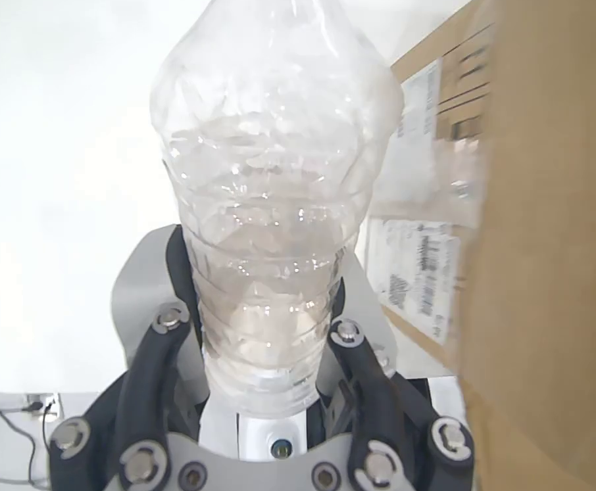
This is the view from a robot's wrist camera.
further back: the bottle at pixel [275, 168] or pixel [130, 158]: pixel [130, 158]
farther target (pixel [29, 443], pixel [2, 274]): pixel [29, 443]
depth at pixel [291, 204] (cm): 8
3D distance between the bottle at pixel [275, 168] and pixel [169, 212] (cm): 26
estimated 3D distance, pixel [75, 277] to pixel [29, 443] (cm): 104
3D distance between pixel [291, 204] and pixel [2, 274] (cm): 36
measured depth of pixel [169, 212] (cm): 31
